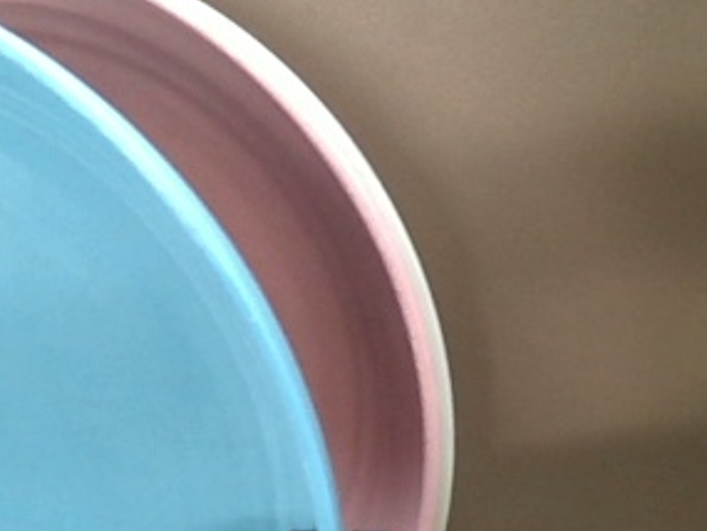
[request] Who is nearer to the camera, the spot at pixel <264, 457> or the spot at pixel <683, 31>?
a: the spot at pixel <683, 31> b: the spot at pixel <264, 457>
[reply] b
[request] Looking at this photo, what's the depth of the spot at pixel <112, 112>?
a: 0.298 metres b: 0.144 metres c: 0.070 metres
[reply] b
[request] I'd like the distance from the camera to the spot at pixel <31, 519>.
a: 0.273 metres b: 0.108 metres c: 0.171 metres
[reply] c
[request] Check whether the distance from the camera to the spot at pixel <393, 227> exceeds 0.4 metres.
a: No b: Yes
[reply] a
